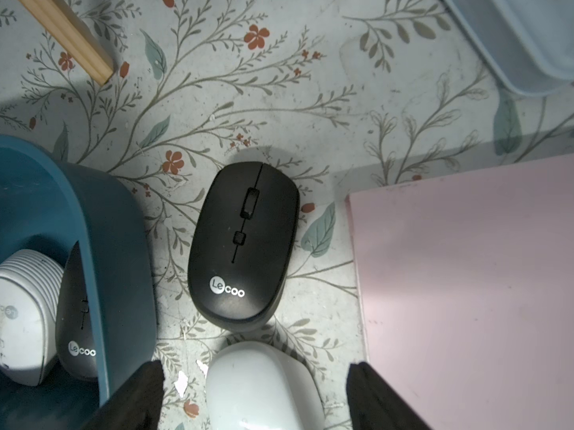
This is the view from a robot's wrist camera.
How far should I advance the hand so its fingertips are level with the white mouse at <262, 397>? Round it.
0.03 metres
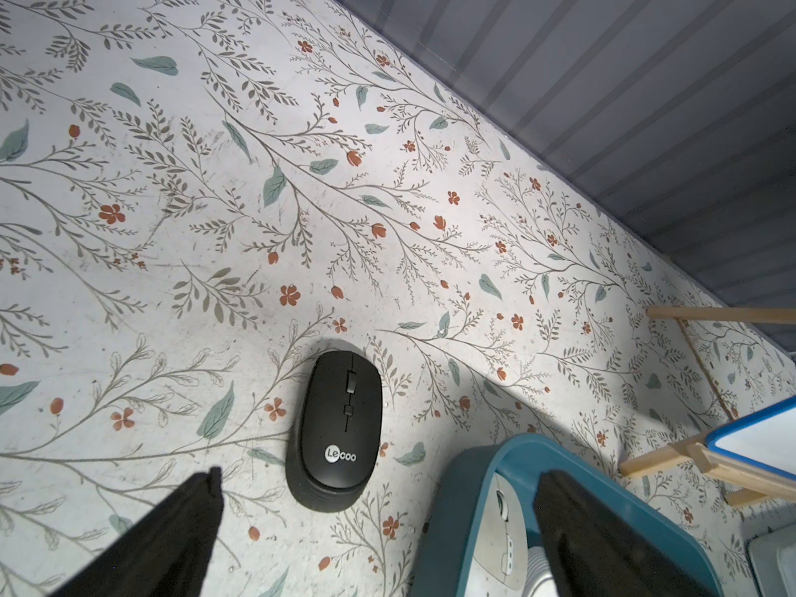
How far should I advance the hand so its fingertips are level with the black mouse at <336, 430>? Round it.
0.10 metres
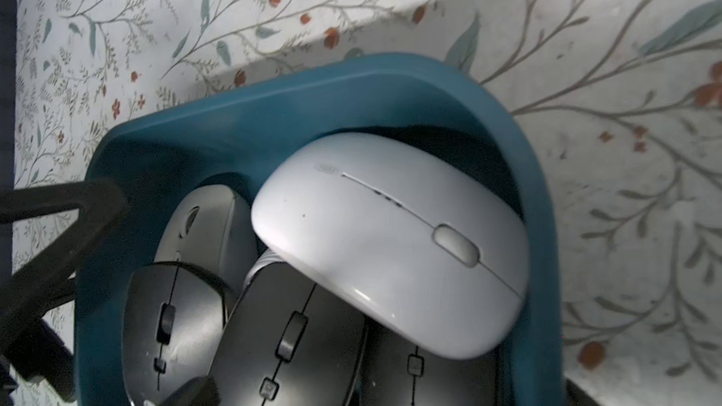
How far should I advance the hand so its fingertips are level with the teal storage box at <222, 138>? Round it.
0.10 metres
